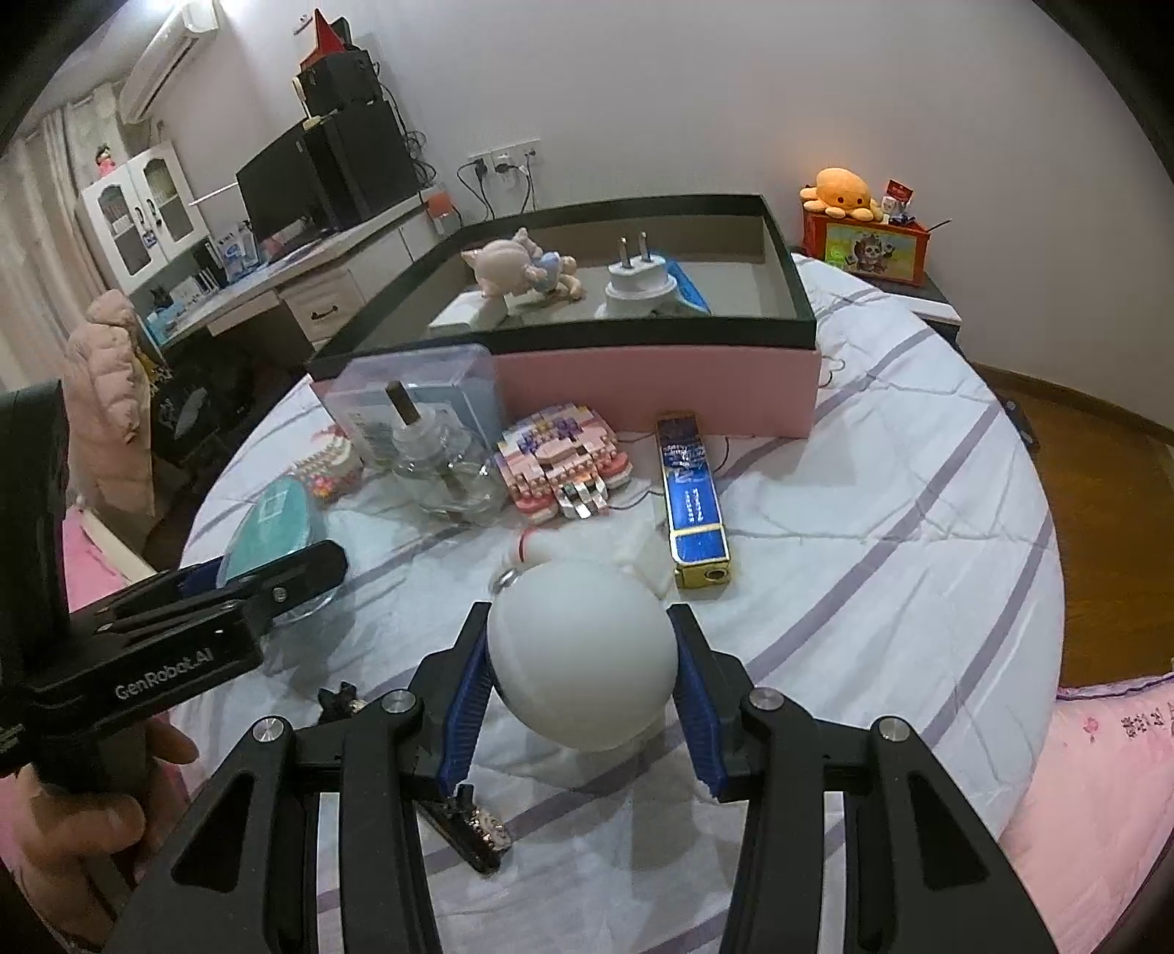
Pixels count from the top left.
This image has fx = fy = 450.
Q1. Suppose a gap were cut just big enough for the pink brick model at (560, 459) to drop through. Could the orange plush at (841, 194) be dropped through it?
A1. no

Q2. If this photo were printed on thin paper and held up to a light, would the orange plush at (841, 194) look to the left or right of the pig figurine at (511, 266) when seen from the front?
A2. right

Q3. In a Ken Burns effect going from the pink brick model at (560, 459) to the orange plush at (841, 194), does the view drift left or right?
A3. right

Q4. Of the left or right border of the picture, which does the box at (874, 249) sit away from?
A4. left

Q5. Would the box at (874, 249) be cut away before the middle if you cropped the photo bit by bit from its left side?
A5. no

